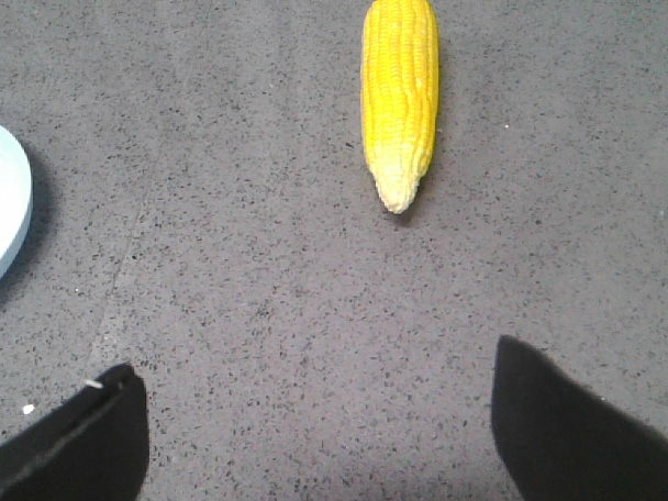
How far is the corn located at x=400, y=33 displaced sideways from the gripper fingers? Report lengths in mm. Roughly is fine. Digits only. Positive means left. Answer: -52
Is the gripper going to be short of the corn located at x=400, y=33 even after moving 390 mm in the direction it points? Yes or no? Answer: no
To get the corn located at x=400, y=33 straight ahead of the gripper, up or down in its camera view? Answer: up
